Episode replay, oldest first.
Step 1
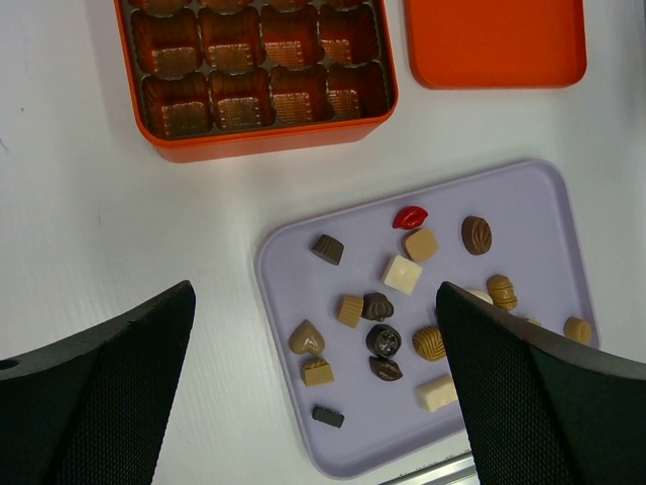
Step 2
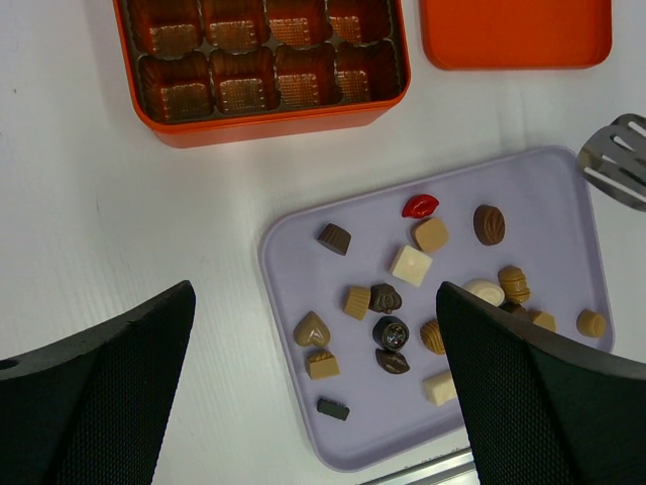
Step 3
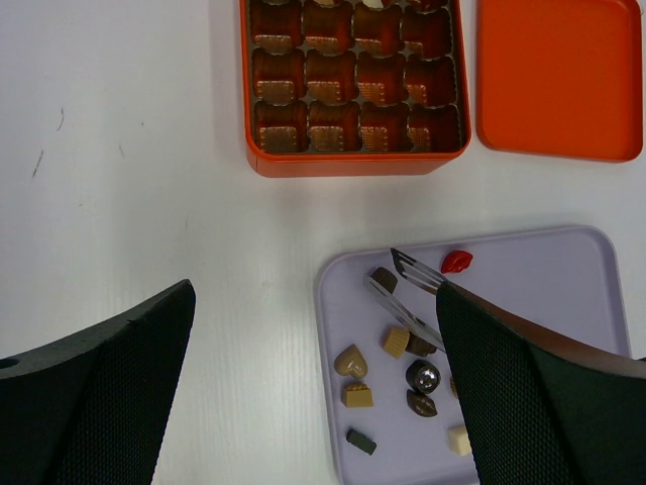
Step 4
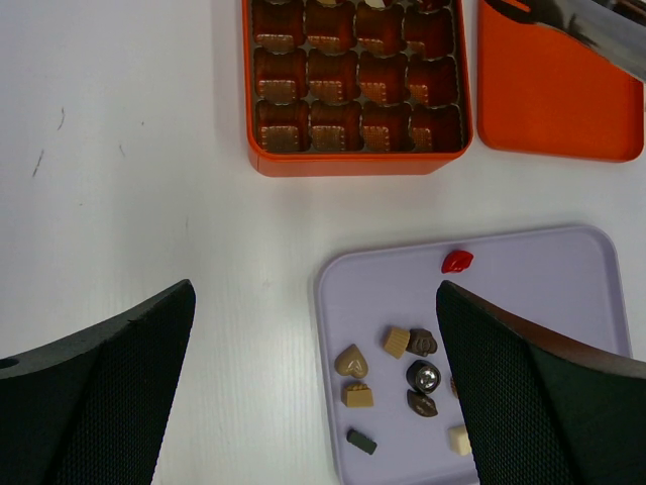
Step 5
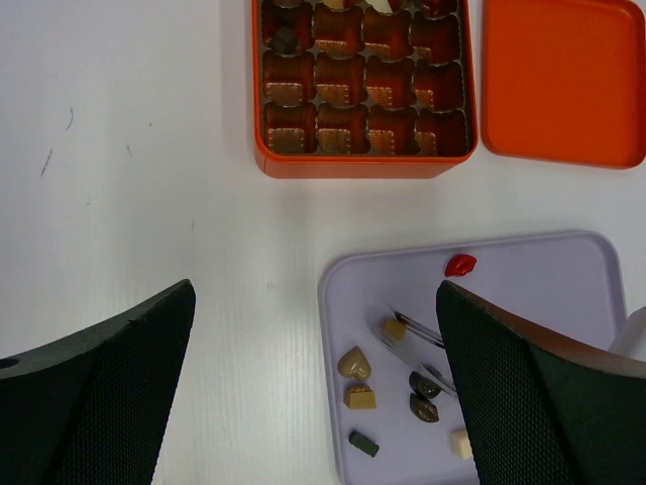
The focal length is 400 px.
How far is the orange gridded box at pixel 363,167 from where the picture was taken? 32.5 cm
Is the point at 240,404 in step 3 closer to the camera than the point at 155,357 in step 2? Nope
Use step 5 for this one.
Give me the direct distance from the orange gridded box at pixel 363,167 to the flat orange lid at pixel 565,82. 26.3 cm
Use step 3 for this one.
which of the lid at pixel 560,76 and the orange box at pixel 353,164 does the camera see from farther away The lid
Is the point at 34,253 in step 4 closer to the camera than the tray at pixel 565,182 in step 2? Yep
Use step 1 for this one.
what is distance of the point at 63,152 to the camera 29.2 cm
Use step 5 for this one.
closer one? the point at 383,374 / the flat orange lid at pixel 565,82 The point at 383,374
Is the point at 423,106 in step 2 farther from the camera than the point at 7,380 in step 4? Yep
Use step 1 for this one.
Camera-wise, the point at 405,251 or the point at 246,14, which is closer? The point at 246,14
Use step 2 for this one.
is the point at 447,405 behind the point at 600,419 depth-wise Yep
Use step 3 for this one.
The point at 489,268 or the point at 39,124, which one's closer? The point at 39,124
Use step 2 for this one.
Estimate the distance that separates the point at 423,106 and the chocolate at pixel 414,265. 13.6 cm
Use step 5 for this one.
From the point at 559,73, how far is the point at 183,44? 37.9 cm
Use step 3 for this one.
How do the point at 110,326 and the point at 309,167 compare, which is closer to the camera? The point at 110,326
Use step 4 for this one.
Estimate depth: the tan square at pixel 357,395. 33.3 cm
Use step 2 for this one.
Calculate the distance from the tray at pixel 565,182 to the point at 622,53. 13.9 cm
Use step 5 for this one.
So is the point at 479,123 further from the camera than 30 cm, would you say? Yep
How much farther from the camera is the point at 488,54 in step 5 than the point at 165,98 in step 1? 9.9 cm
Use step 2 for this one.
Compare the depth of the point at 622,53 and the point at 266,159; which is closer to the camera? The point at 266,159
